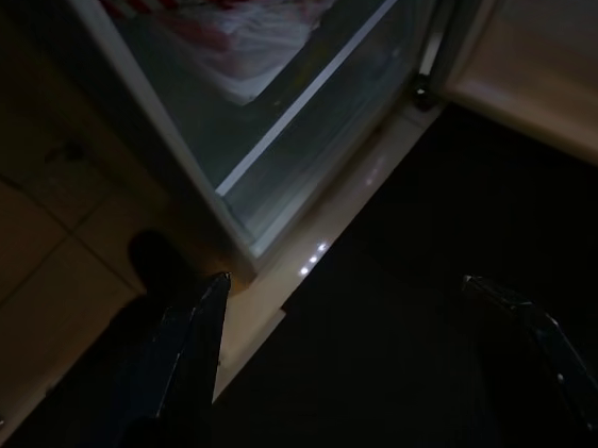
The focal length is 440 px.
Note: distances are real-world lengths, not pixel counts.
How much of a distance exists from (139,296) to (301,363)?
0.293 metres

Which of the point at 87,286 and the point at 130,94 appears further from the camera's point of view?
the point at 87,286

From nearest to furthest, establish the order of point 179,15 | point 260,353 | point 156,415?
point 156,415 < point 179,15 < point 260,353

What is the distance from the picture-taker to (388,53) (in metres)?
0.716

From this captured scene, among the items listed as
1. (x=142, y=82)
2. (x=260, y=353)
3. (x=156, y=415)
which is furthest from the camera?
(x=260, y=353)

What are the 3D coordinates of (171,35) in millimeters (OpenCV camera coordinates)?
(-144, -214, 498)

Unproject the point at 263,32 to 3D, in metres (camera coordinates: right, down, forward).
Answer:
(-0.040, -0.216, 0.490)

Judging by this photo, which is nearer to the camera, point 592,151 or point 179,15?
point 179,15

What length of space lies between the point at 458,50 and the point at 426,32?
62mm

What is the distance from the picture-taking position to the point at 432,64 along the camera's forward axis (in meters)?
0.761

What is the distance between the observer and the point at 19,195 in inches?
32.32

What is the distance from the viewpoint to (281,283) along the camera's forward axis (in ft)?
2.432

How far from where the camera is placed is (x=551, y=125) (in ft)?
2.369

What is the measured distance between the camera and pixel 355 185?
0.801m

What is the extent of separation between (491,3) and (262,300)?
565 mm

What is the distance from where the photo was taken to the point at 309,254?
29.80 inches

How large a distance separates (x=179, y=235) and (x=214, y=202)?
31.8 centimetres

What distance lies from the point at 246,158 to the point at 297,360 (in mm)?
364

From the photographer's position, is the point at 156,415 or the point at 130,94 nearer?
the point at 156,415

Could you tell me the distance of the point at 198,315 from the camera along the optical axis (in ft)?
0.282

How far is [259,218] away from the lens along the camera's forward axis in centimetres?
66.8

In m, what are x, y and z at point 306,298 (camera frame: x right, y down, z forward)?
(0.014, 0.124, 0.730)

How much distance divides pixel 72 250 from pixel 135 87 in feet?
1.862
